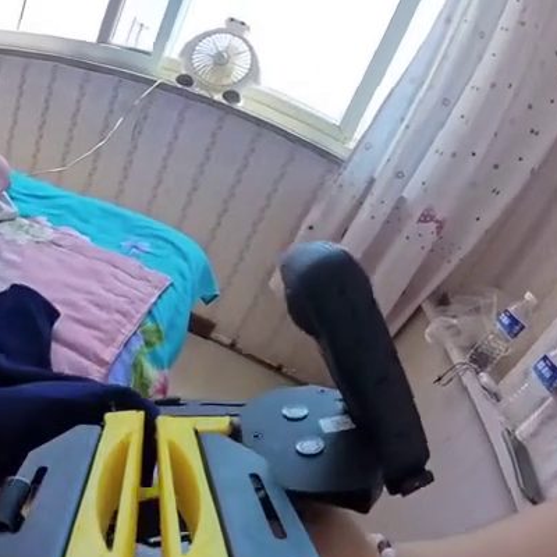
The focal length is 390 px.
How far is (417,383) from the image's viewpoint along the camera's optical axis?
48.01 inches

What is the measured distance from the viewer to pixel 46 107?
1369 millimetres

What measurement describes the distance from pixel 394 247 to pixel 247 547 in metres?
1.36

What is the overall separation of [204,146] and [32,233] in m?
0.88

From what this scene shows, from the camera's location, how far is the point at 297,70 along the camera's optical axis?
1.53 metres

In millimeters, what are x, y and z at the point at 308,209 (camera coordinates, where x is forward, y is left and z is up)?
(1522, -116, 259)

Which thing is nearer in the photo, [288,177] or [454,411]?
[454,411]

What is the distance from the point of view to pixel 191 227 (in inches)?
61.01

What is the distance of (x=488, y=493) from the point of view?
2.362 feet

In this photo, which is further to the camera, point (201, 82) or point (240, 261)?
point (240, 261)

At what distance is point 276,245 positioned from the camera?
1570mm

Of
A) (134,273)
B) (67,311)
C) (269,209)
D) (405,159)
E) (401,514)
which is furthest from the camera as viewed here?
(269,209)

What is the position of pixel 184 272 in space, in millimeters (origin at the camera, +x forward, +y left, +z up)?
(826, 196, 17)

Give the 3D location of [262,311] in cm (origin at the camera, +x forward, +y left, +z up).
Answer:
(166.9, 6.6, -13.5)

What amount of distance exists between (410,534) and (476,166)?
110.4 centimetres

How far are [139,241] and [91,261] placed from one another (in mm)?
179

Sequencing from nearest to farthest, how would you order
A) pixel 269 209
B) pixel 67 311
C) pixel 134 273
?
pixel 67 311 < pixel 134 273 < pixel 269 209

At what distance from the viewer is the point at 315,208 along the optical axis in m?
1.44

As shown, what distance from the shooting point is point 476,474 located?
787mm

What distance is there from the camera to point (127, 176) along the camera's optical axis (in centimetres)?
147.6

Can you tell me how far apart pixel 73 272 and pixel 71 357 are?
22.2 centimetres

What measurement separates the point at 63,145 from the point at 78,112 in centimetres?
15.2

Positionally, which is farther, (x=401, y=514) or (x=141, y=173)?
(x=141, y=173)
